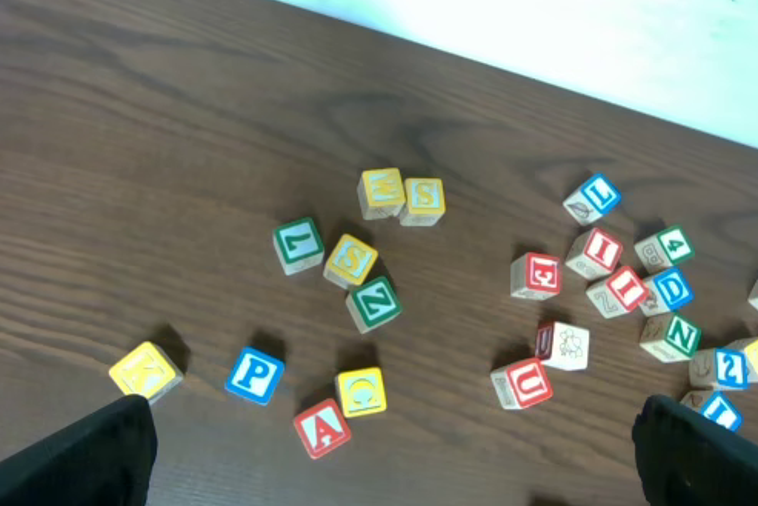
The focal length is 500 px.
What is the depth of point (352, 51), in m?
0.462
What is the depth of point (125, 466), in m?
0.087
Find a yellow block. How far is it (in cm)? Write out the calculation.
Position in the image: (360, 389)
Opposite edges: (357, 369), (365, 416)
Span in pixels = sqrt((365 - 357)**2 + (416 - 369)**2) = 48 px
Actual span ~ 3.2 cm
Distance = focal length * actual span / span in pixels = 500 * 3.2 / 48 = 33.3 cm
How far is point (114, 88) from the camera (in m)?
0.404
